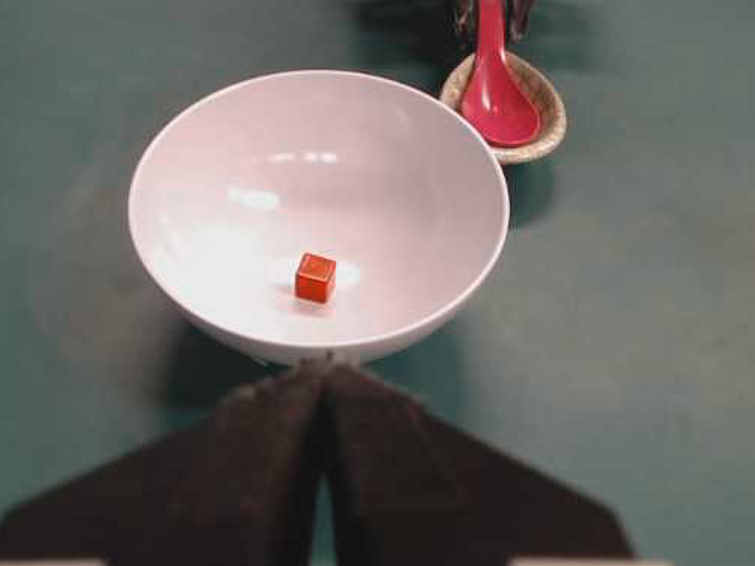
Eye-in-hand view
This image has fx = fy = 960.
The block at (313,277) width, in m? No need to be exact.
0.02 m.
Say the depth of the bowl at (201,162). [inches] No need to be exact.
16 in.
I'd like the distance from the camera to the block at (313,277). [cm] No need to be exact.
41 cm.
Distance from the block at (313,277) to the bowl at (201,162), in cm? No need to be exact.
7 cm.
